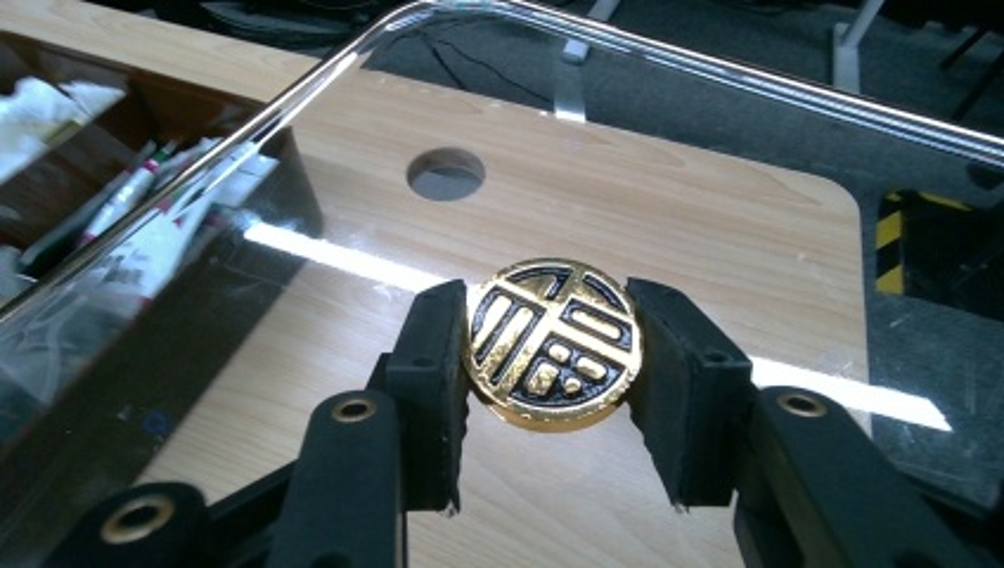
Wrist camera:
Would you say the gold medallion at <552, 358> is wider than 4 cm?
No
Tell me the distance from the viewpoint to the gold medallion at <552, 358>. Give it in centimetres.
8.7
